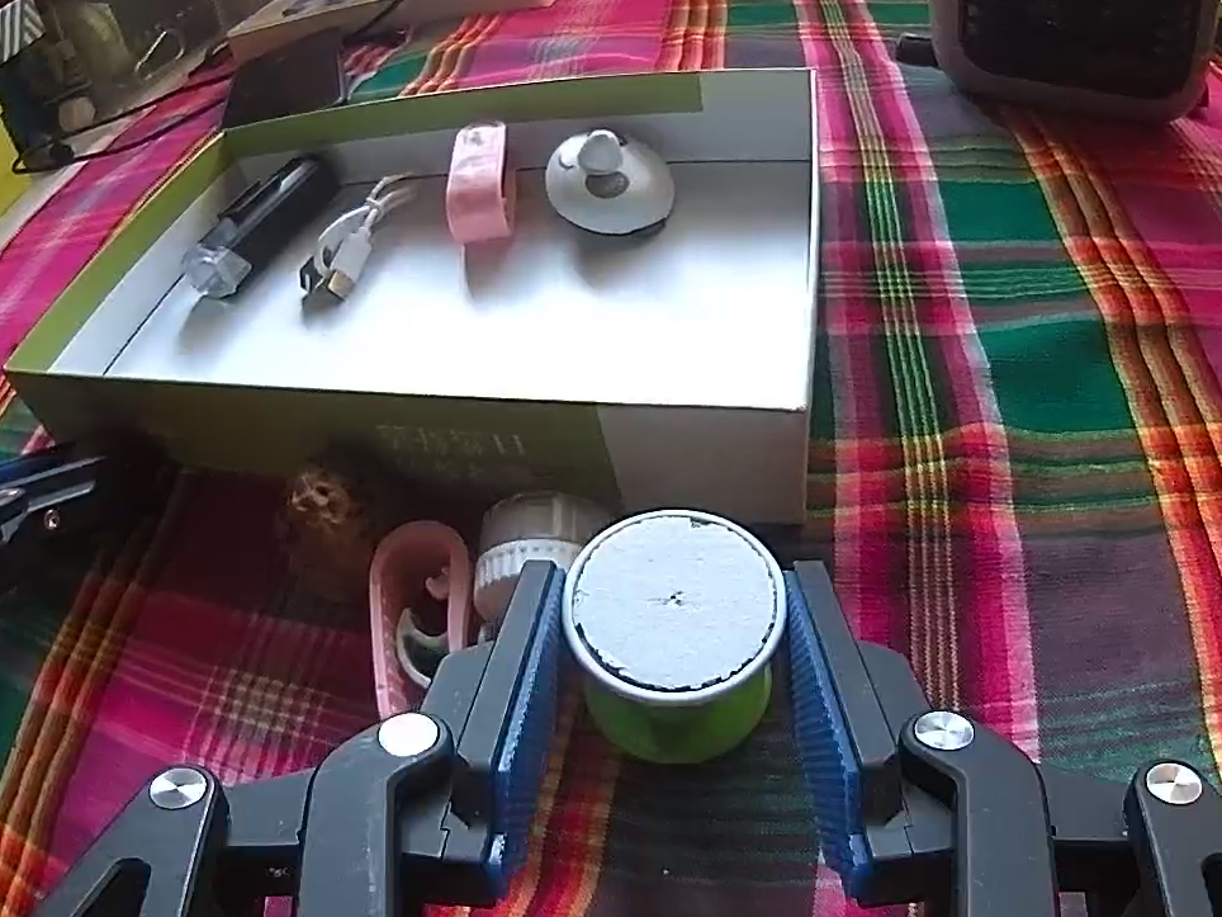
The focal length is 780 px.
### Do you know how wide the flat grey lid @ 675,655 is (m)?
The flat grey lid @ 675,655: about 0.033 m.

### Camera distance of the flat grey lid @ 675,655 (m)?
The camera is 0.109 m from the flat grey lid @ 675,655.

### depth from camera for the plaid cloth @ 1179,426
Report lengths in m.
Estimated at 0.162 m.

